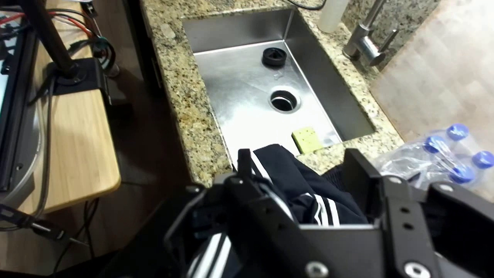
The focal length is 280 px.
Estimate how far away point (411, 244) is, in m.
0.077
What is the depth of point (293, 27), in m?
0.954
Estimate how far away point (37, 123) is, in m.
0.460
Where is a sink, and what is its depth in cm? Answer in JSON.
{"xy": [247, 88], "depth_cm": 87.9}
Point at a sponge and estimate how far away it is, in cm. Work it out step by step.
Pixel: (307, 139)
Edges: (295, 144), (318, 135)
Size in pixels = sqrt((318 - 295)^2 + (144 - 135)^2) = 25 px
Actual size: about 7.2 cm
Distance = focal length * actual size / size in pixels = 280 * 7.2 / 25 = 80.6 cm
